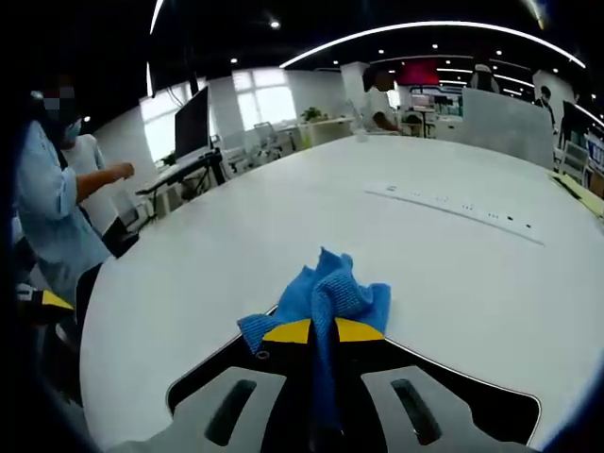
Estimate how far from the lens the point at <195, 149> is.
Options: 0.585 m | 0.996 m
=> 0.585 m
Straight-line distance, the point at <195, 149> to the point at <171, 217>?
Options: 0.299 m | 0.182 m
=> 0.299 m
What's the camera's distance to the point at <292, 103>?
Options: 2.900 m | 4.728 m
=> 4.728 m
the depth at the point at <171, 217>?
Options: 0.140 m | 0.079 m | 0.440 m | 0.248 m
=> 0.440 m
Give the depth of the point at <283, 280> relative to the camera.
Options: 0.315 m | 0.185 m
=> 0.185 m
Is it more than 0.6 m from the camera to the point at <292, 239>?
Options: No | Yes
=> No
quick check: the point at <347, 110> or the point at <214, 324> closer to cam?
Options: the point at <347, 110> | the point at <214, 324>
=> the point at <214, 324>
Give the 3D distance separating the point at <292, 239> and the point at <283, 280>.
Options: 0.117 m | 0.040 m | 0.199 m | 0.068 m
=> 0.068 m
